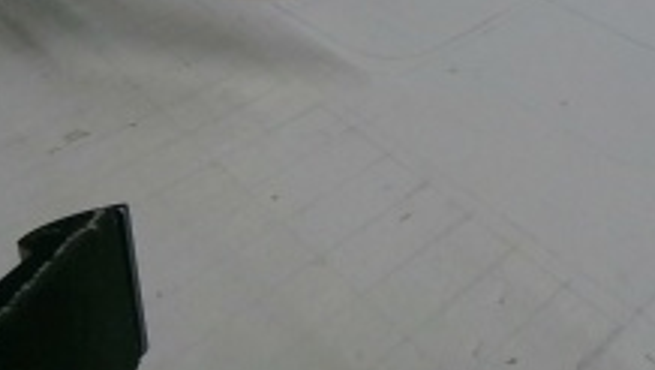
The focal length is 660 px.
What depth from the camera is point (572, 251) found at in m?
0.202

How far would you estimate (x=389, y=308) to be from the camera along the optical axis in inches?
7.51

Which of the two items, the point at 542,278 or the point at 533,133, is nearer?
the point at 542,278

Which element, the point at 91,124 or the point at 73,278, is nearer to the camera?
the point at 73,278

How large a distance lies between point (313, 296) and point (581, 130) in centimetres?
12.2

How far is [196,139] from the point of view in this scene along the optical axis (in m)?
0.247

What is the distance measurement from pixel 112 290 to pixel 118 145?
0.184m

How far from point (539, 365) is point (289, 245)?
0.084 metres

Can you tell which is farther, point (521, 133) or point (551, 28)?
point (551, 28)

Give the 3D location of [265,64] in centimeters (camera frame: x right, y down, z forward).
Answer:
(-2.5, -5.0, 27.9)

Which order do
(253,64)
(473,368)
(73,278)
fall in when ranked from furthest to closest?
1. (253,64)
2. (473,368)
3. (73,278)

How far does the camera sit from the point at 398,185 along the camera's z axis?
22.6 centimetres

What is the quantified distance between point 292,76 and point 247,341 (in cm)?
12.4

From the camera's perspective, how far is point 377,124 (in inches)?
9.82

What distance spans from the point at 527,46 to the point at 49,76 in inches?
7.97

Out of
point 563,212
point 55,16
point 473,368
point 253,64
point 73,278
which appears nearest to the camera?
point 73,278

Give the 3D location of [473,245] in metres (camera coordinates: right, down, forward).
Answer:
(0.047, 0.019, 0.206)

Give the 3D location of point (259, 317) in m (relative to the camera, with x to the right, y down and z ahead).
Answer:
(-0.019, 0.039, 0.191)

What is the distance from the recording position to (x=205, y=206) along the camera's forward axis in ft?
0.733

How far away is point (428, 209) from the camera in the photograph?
218mm

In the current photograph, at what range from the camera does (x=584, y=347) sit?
7.01 inches

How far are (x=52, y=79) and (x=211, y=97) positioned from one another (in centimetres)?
6.9

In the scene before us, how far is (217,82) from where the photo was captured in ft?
0.892
